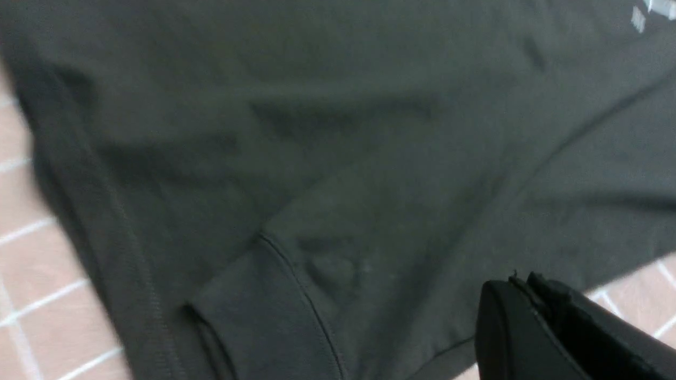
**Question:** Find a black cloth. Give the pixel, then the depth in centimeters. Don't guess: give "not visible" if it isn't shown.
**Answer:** (315, 132), 31 centimeters

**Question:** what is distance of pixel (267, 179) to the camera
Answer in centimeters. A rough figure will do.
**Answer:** 29

